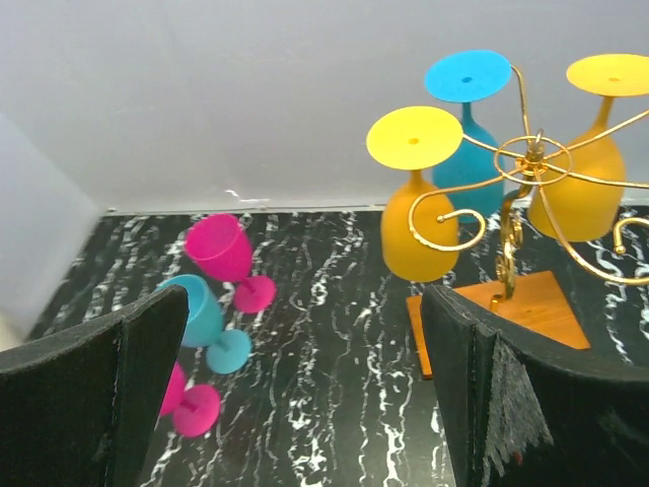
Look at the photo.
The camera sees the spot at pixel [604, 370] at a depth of 0.066 meters.
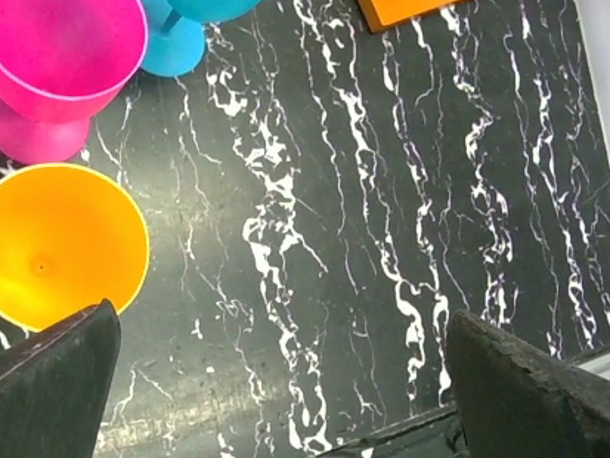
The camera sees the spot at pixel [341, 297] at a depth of 0.541 meters.
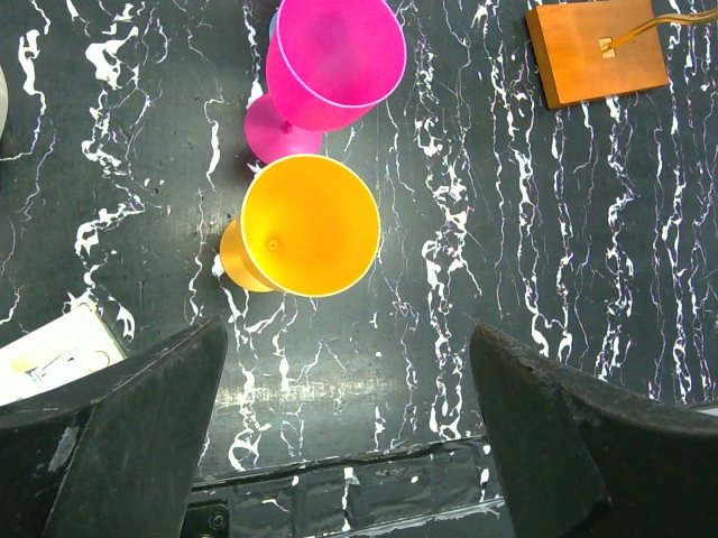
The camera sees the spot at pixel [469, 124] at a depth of 0.498 meters.
